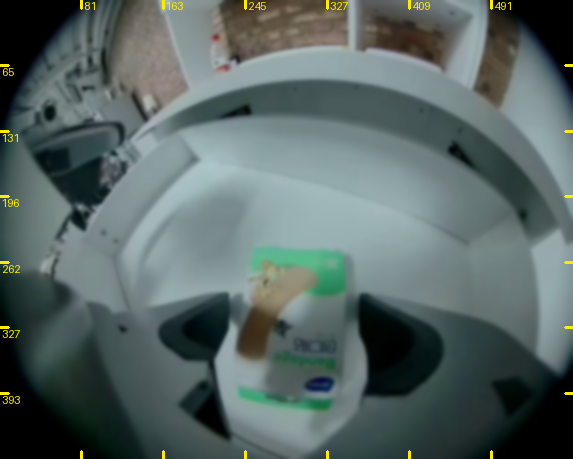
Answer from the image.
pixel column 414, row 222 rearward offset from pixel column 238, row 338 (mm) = 39
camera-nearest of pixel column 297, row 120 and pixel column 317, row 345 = pixel column 317, row 345
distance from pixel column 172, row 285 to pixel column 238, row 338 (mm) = 101
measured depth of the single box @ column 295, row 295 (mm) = 88
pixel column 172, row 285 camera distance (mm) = 117
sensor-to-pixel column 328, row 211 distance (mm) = 145
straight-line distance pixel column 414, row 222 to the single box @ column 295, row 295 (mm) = 153
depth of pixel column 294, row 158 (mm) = 150
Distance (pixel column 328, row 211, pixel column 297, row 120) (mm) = 97
